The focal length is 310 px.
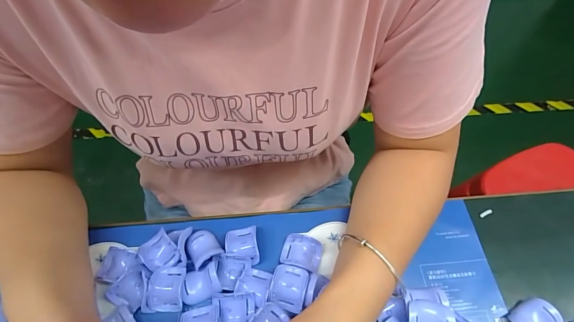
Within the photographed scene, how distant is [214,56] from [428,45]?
0.152 meters

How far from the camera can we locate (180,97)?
244 mm

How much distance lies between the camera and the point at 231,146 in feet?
0.908

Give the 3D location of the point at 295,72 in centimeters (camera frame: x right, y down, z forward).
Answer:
(0.6, -6.4, 22.9)

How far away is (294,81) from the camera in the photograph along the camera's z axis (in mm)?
233

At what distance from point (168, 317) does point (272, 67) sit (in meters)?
0.235

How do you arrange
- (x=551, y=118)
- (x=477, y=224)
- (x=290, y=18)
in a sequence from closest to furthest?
(x=290, y=18) < (x=477, y=224) < (x=551, y=118)

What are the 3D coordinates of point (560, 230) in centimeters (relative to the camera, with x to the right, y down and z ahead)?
(28.5, 7.2, 32.7)

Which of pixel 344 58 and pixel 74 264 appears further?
pixel 74 264

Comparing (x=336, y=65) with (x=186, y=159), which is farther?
(x=186, y=159)

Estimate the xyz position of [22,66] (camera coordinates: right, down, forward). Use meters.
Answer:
(-0.191, -0.068, 0.226)

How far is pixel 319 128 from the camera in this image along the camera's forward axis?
0.265 meters

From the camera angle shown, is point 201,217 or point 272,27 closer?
point 272,27

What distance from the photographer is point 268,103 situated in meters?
0.247

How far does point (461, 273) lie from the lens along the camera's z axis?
0.304 m

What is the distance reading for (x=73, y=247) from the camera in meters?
0.270

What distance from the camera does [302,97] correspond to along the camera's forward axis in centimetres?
24.1

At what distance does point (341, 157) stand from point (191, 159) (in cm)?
25.0

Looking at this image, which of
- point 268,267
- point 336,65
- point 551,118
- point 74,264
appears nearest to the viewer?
point 336,65

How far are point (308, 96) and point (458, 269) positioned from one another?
0.226 metres

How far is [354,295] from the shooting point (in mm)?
217

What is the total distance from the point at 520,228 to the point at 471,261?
0.227 ft

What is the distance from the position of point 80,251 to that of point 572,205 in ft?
1.628
